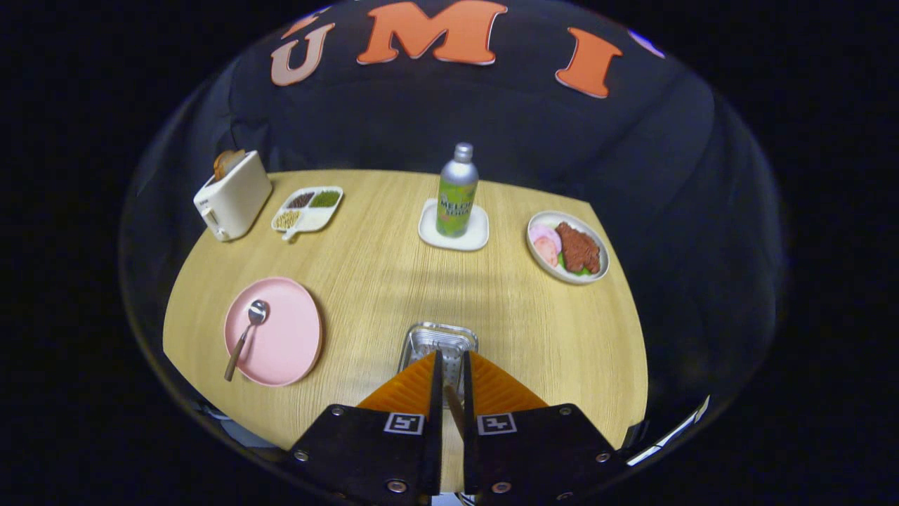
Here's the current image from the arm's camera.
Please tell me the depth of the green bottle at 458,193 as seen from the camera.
Looks like 34.2 centimeters.
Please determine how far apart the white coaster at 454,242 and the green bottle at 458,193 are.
roughly 11.7 centimeters
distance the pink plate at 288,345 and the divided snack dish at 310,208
Estimated: 34.5 centimeters.
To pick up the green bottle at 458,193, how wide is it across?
Approximately 5.9 centimeters.
